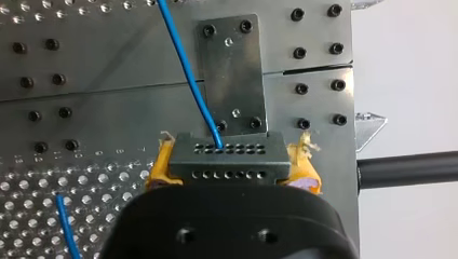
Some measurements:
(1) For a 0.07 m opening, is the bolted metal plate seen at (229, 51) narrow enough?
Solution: yes
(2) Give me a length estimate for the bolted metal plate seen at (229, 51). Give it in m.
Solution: 0.098 m
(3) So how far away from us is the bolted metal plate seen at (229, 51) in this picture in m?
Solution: 0.273 m
